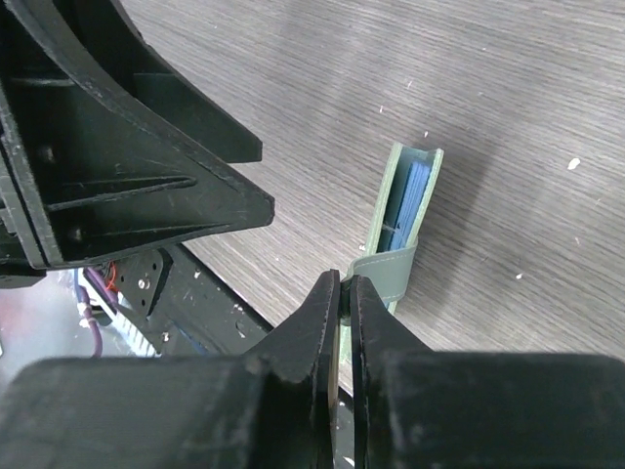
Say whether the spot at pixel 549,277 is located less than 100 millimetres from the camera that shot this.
No
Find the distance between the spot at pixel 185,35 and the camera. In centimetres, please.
37.2 centimetres
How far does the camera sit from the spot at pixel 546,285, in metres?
0.203 metres
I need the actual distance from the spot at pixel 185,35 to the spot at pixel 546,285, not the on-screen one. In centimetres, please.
34.4 centimetres
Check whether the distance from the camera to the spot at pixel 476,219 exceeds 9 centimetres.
Yes
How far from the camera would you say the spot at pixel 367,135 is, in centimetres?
26.4 centimetres
